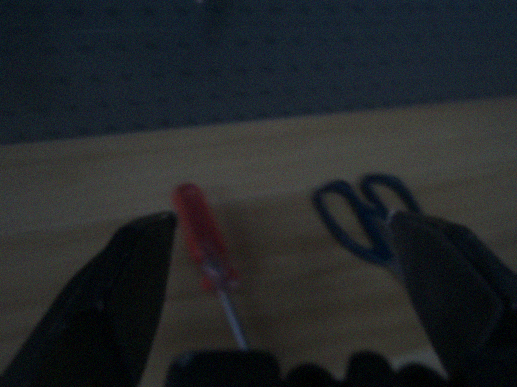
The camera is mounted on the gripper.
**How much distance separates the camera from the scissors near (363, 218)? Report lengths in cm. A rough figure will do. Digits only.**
24

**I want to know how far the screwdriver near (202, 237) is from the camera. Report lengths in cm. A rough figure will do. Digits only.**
21

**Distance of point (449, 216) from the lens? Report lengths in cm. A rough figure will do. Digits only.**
25

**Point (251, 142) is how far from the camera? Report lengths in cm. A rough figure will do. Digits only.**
30

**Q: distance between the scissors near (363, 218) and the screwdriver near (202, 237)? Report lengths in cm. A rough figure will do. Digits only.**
12

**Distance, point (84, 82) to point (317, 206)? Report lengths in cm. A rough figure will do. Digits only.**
21

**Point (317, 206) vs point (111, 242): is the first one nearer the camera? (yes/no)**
No.

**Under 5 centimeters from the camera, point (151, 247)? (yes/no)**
No.

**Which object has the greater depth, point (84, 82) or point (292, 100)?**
point (292, 100)

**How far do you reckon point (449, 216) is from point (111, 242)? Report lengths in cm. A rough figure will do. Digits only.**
26

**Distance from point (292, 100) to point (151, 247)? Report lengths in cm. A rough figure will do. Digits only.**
26

